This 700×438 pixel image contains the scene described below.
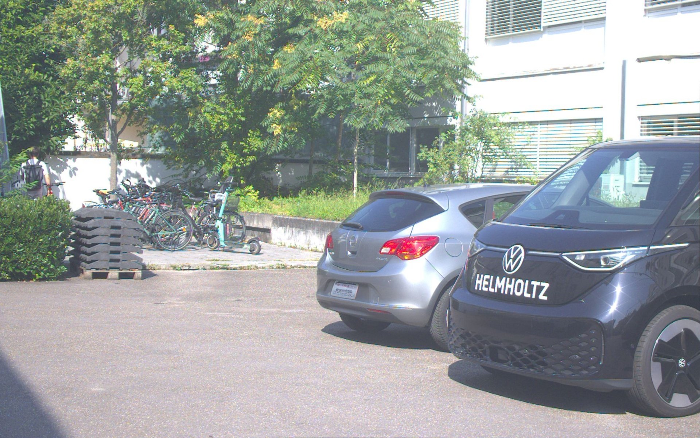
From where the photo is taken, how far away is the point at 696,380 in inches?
321

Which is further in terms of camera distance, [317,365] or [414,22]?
[414,22]

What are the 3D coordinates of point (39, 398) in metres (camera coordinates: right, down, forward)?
(-1.97, 1.17, 8.01)

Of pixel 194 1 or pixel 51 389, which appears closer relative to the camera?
pixel 51 389

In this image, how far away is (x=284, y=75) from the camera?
25743 mm

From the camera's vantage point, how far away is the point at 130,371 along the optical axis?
9.18 m

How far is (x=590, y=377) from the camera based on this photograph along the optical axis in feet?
26.2

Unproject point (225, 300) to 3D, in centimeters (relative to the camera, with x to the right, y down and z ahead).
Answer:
(-150, 105, 1535)

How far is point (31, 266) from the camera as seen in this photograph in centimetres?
1659

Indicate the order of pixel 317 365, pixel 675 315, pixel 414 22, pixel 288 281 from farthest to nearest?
pixel 414 22
pixel 288 281
pixel 317 365
pixel 675 315

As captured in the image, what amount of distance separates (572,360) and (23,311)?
6.91 metres

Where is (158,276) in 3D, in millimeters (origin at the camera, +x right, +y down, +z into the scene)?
(-2713, 889, 17954)

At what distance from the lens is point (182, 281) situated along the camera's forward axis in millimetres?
17469

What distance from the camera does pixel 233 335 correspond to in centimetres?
1168

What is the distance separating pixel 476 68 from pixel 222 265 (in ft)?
24.6

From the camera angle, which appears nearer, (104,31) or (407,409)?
(407,409)

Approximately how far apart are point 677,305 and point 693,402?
2.07 feet

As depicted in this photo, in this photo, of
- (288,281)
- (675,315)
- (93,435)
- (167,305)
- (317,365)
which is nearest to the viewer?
(93,435)

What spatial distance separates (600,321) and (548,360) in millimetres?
629

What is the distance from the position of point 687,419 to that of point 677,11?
52.3ft

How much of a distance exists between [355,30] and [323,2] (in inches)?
39.4

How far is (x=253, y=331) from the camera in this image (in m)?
12.0

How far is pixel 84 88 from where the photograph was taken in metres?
25.0
